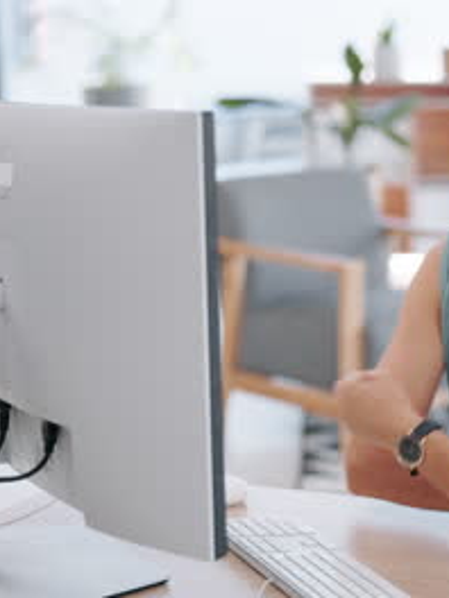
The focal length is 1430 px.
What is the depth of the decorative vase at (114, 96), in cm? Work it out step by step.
Edge pixels: (84, 95), (145, 95)
True size ~ 28.6 cm
Apparent size = 145 - 84 = 61 px
Distance = focal length * true size / apparent size = 1430 * 28.6 / 61 = 670.5 cm
